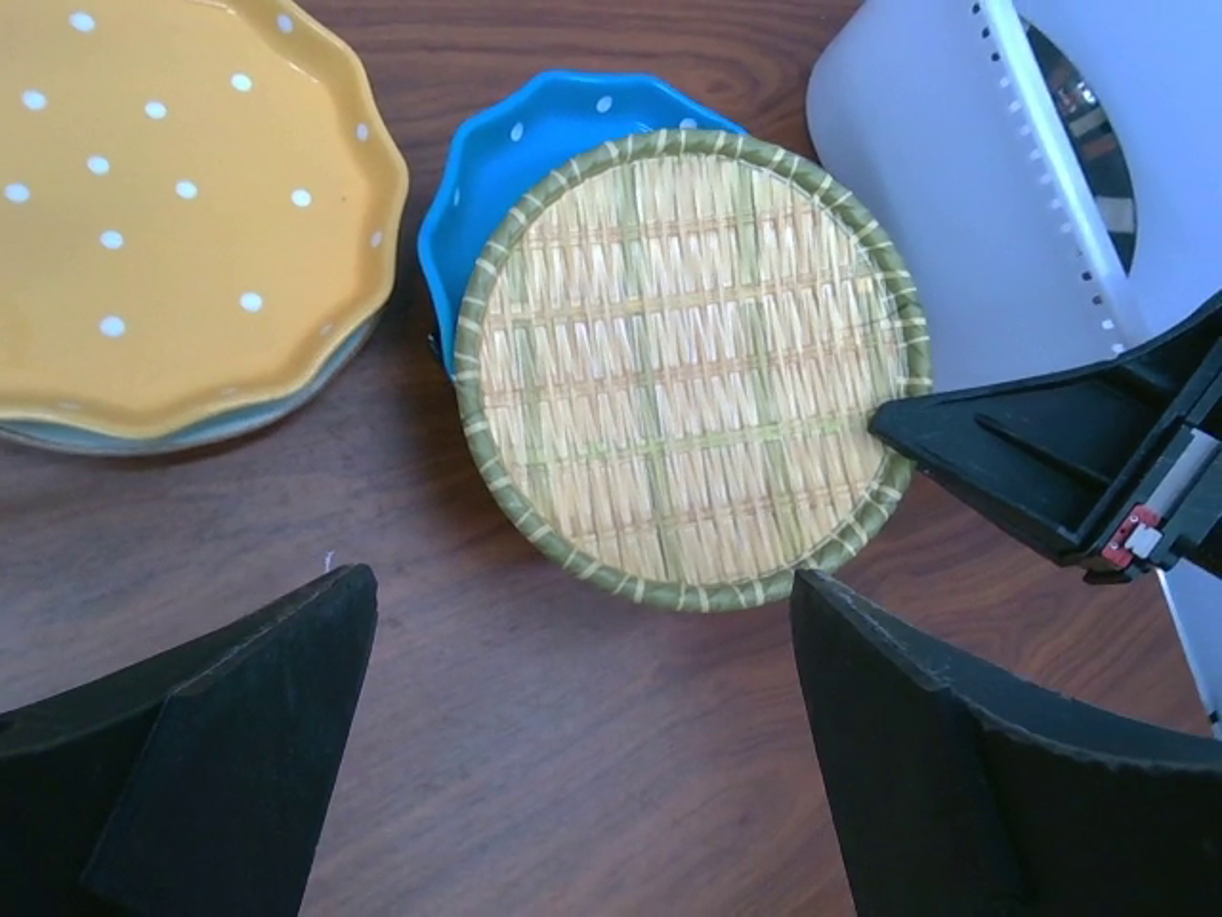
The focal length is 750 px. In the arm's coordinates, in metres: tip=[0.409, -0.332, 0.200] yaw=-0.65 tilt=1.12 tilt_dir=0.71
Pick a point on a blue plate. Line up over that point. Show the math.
Blue plate: pixel (503, 151)
Where the gripper would land: (423, 615)
Offset right in the picture ≈ 0.011 m
Offset up in the picture ≈ 0.183 m
Picture right, in the arm's axes = (cos(yaw), sin(yaw)) = (cos(-0.65), sin(-0.65)) = (0.796, -0.605)
Picture up, in the arm's axes = (-sin(yaw), cos(yaw)) = (0.605, 0.796)
Move = offset right · picture right + offset up · picture up = 0.011 · (0.796, -0.605) + 0.183 · (0.605, 0.796) = (0.119, 0.139) m
Goal = tip + move = (0.409, -0.332) + (0.119, 0.139) = (0.528, -0.193) m
Length of the move = √(0.119² + 0.139²) = 0.183 m
Lined up before moving (within 0.02 m)? 0.183 ≥ 0.02, so no
